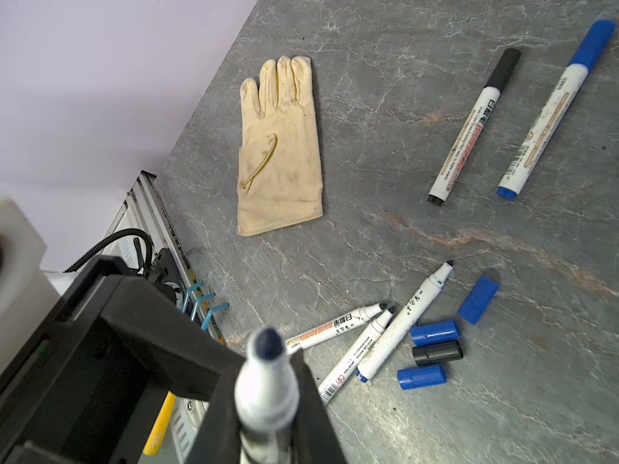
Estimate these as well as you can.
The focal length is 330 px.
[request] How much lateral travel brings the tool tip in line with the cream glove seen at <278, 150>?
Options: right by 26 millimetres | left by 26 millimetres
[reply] right by 26 millimetres
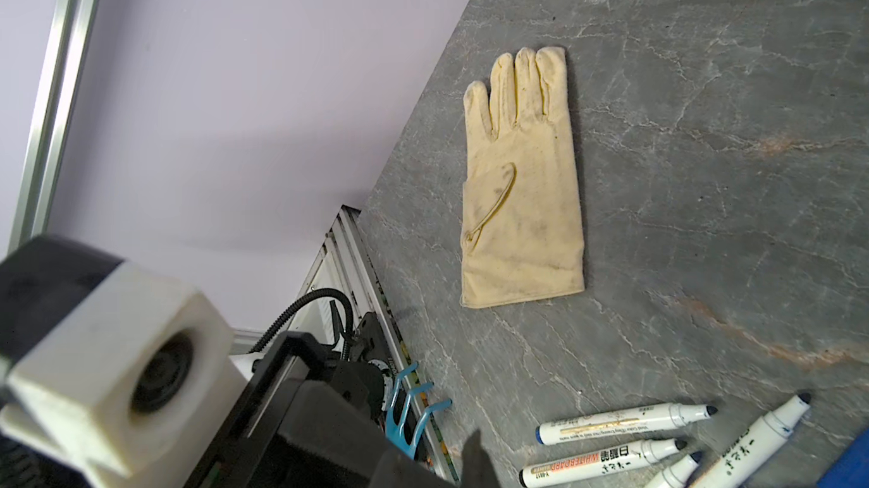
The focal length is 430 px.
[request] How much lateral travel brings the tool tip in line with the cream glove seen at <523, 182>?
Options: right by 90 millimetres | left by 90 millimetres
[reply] right by 90 millimetres
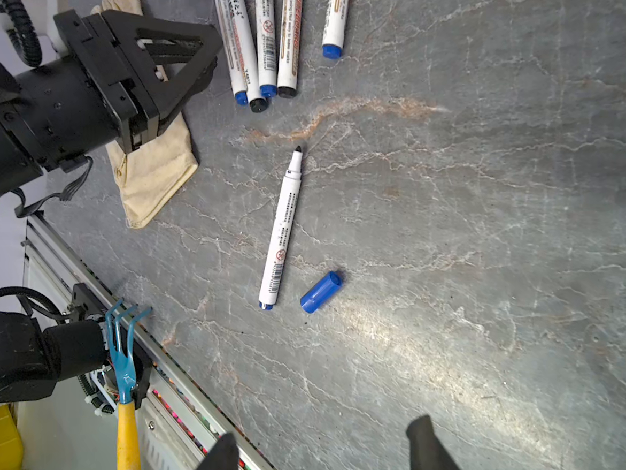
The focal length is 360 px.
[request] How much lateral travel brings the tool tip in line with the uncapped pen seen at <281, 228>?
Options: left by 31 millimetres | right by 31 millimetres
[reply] left by 31 millimetres
